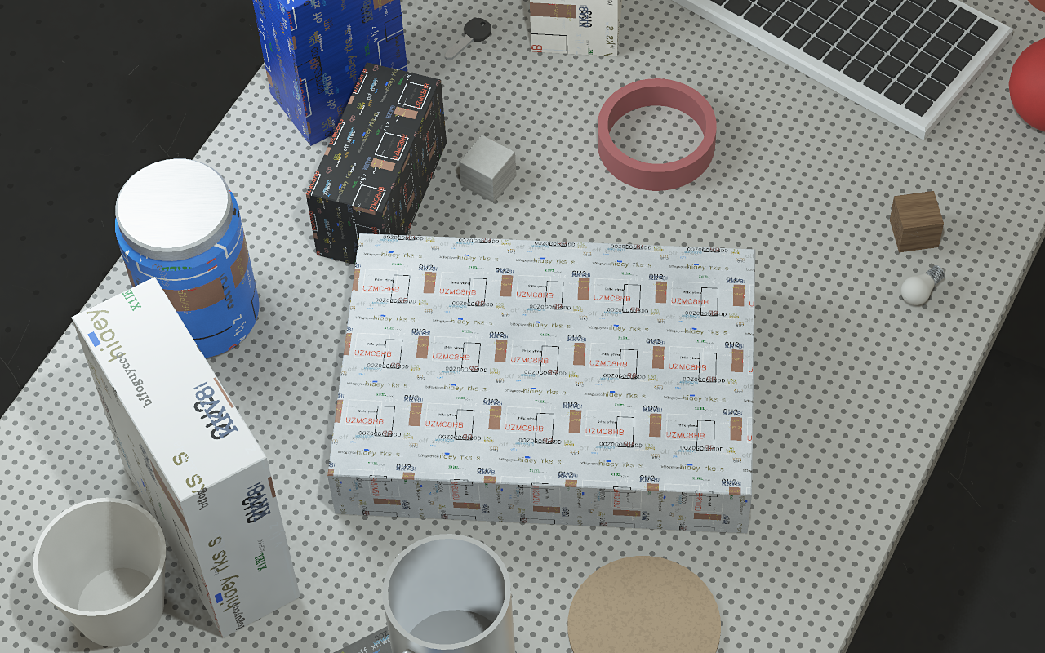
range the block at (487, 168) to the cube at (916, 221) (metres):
0.3
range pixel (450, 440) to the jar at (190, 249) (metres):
0.2
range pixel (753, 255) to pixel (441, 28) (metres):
0.4
